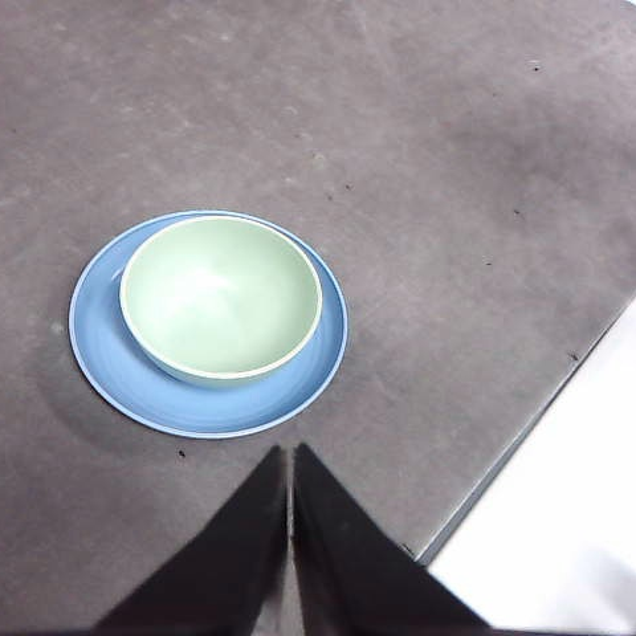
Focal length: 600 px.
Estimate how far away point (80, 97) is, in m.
0.591
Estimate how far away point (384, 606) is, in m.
0.070
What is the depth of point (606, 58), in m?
0.761
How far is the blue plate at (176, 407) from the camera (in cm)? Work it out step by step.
Actual size ~ 20.2 cm
Edge pixels: (69, 324), (346, 324)
Apparent size = 346 - 69 = 277 px
Depth = focal length * actual size / apparent size = 600 * 20.2 / 277 = 43.8 cm
